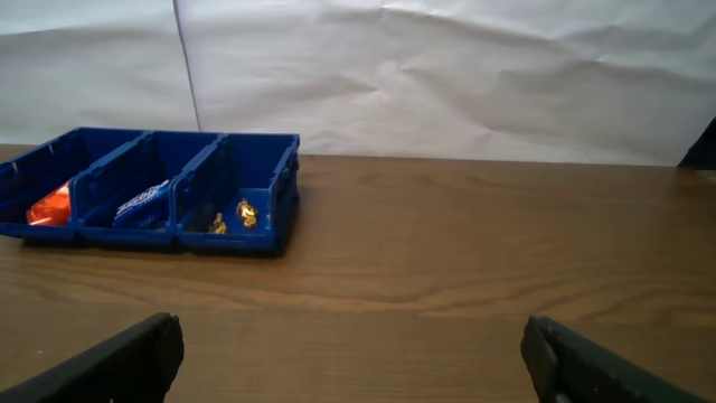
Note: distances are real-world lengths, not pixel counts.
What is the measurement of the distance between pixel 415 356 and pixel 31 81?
70.9 cm

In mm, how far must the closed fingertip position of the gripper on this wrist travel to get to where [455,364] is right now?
218

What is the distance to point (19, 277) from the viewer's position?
355mm

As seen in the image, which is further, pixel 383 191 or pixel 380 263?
pixel 383 191

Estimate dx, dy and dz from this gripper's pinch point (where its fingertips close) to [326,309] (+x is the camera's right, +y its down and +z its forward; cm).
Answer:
(-2.7, 6.3, 22.9)

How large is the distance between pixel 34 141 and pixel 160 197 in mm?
443

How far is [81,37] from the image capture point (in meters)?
0.541

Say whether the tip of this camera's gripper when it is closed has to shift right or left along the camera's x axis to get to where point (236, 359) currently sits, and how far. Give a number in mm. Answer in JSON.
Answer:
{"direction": "left", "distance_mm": 92}

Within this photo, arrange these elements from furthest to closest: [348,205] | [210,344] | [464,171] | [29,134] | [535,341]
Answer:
[29,134] > [464,171] > [348,205] > [210,344] > [535,341]

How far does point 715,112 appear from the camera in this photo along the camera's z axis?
1.810 ft

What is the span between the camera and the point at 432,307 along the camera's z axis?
332mm

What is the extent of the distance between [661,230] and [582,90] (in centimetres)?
23.0

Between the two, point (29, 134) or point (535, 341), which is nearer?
point (535, 341)

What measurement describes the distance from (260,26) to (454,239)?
0.399 metres

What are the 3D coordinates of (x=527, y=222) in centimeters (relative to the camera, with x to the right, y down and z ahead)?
(21.4, 2.1, 45.6)

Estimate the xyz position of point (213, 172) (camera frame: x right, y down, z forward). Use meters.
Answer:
(-0.167, -0.038, 0.428)

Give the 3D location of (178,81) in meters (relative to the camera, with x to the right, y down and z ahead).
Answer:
(-0.275, -0.192, 0.564)

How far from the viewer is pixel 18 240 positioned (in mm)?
406

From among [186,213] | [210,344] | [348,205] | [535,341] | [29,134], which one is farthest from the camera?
[29,134]

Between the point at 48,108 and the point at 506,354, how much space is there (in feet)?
2.472

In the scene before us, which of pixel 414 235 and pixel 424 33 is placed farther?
pixel 424 33

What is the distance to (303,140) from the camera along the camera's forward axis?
0.608 meters

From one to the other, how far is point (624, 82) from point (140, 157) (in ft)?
2.231

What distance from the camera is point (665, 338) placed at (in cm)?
30.6

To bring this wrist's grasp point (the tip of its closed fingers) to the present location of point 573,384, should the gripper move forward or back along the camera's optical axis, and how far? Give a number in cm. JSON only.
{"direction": "back", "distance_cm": 2.0}

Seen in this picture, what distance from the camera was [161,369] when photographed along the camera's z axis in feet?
0.288

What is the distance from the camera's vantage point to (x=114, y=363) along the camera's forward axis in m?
0.071
